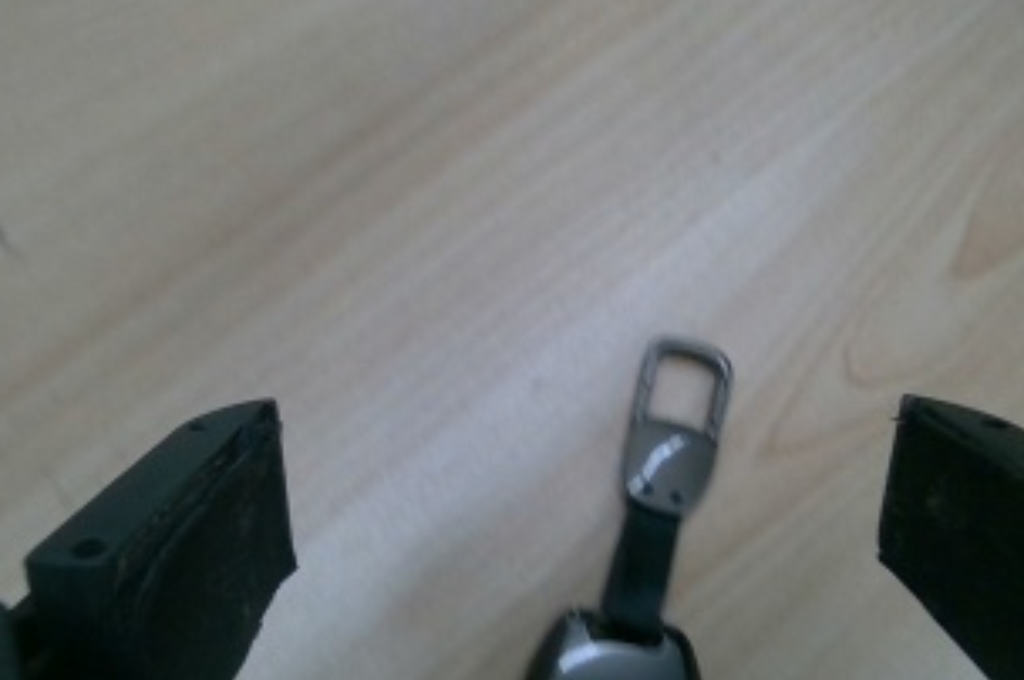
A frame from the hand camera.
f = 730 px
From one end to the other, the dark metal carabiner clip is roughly forty-four millimetres.
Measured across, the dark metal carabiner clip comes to twenty-two millimetres.
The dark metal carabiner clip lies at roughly one hundred seventy-two millimetres from the camera.
